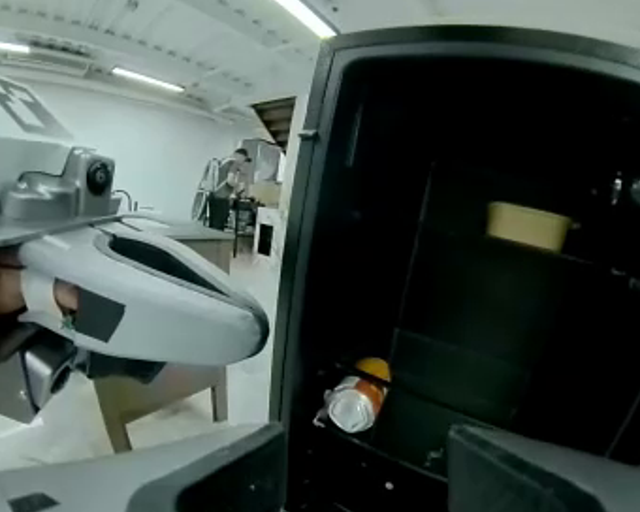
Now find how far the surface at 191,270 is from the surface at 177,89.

Looks like 559 centimetres.

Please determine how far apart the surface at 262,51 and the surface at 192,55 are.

~113 centimetres

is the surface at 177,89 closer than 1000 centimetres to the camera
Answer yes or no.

yes

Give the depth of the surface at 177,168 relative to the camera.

It's about 560 centimetres away.

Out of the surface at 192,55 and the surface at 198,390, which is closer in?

I'd say the surface at 198,390.

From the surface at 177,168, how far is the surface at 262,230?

About 298 centimetres.

